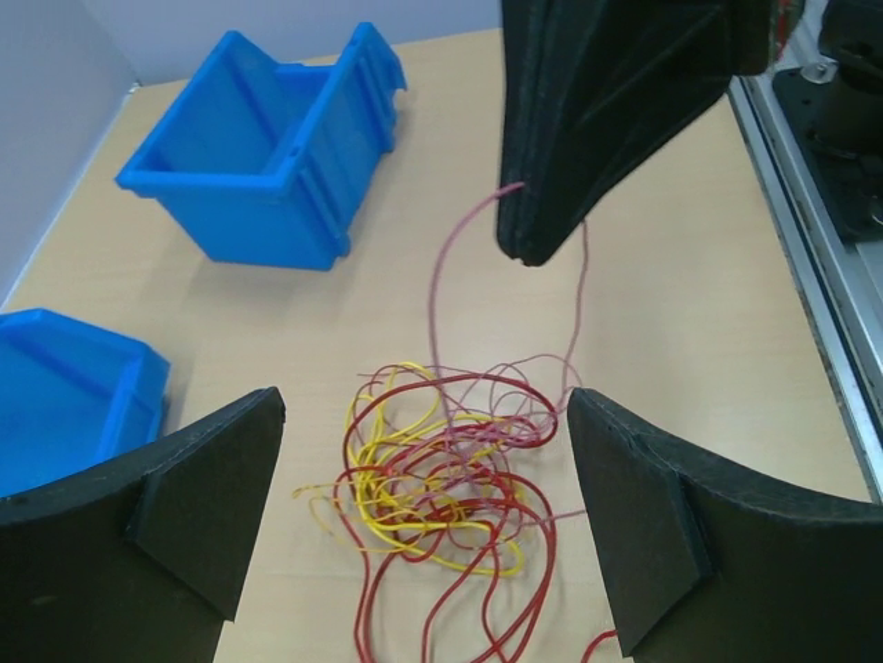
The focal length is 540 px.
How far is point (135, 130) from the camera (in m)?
0.668
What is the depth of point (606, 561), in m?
0.119
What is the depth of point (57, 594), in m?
0.065
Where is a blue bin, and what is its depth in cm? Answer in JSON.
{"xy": [265, 152], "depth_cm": 56.7}
